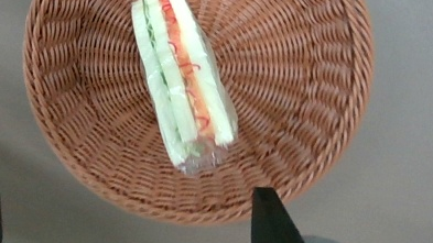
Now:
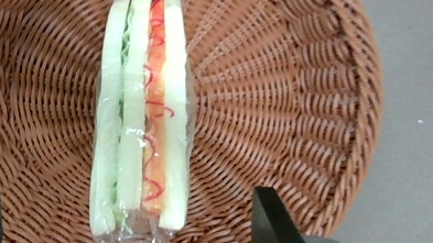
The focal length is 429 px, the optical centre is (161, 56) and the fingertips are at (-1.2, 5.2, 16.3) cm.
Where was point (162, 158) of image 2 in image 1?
[201, 99]
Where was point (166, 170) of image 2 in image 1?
[207, 106]
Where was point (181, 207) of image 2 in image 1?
[226, 126]
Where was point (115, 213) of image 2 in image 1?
[183, 147]
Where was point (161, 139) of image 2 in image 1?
[196, 87]
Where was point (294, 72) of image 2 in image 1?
[305, 29]
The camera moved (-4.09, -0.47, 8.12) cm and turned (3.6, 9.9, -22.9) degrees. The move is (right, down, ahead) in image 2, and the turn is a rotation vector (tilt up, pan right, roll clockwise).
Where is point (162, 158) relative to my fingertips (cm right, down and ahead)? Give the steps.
Same point in image 1: (201, 99)
Lens distortion: small
Without the rotation = (201, 99) rotated by (-3.6, -9.9, 22.9) degrees = (103, 124)
Shift in x = 103 − 162 = -59 px
Pixels from centre = 103 − 161 = -58 px
Depth = (focal length × move right − pixels from centre × move ahead) ÷ shift = (429 × (-4.09) − (-58) × 8.12) ÷ (-59) = (-1754.61 − (-470.96)) ÷ (-59) = -1283.65 ÷ (-59) = 21.8 cm
Right of the camera = (x − centre x) × depth ÷ focal length = (162 − 161) × 21.8 ÷ 429 = 0.1 cm
Down from the camera = (y − centre y) × depth ÷ focal length = (158 − 56) × 21.8 ÷ 429 = 5.2 cm
From the fingertips = (right, down, depth) − fingertips = (0.1, 5.2, 21.8) − (-1.2, 5.2, 16.3) = (1.3, 0.0, 5.5) cm
Would closing now pinch that exact spot? no
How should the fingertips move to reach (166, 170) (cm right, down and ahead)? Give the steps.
Same point in image 1: (207, 106)
Lens distortion: small
Without the rotation = (207, 106) rotated by (-3.6, -9.9, 22.9) degrees = (106, 132)
Shift in x = 106 − 166 = -60 px
Pixels from centre = 106 − 161 = -55 px
Depth = (focal length × move right − pixels from centre × move ahead) ÷ shift = (429 × (-4.09) − (-55) × 8.12) ÷ (-60) = (-1754.61 − (-446.6)) ÷ (-60) = -1308.01 ÷ (-60) = 21.8 cm
Right of the camera = (x − centre x) × depth ÷ focal length = (166 − 161) × 21.8 ÷ 429 = 0.3 cm
Down from the camera = (y − centre y) × depth ÷ focal length = (170 − 56) × 21.8 ÷ 429 = 5.8 cm
From the fingertips = (right, down, depth) − fingertips = (0.3, 5.8, 21.8) − (-1.2, 5.2, 16.3) = (1.5, 0.6, 5.5) cm
Would closing now pinch that exact spot? no
